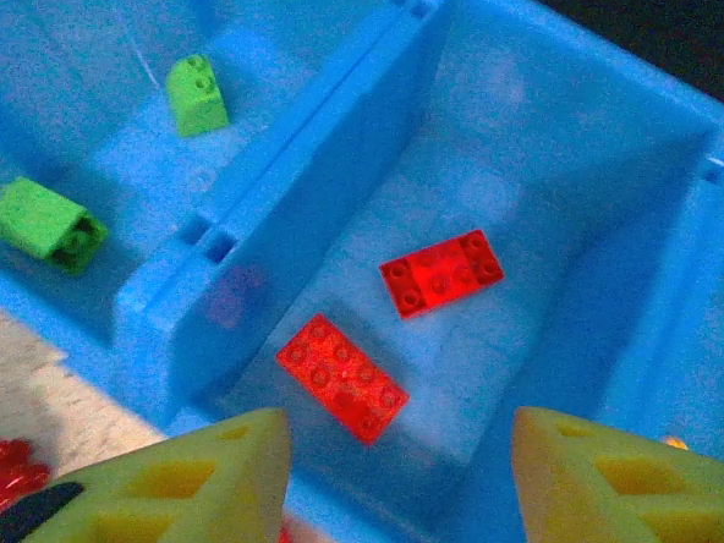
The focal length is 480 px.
Q: For someone facing the camera, would it be right to tell them the green lego at x=197, y=103 is on their right compared to the red lego at x=322, y=358?
A: yes
Q: Scanning the camera image from right to left, does the green lego at x=197, y=103 show up later than the gripper?
A: yes
Q: Cropping away the upper part of the picture bit by bit, which of the red lego at x=322, y=358 or the green lego at x=197, y=103 is the last to remain?
A: the red lego
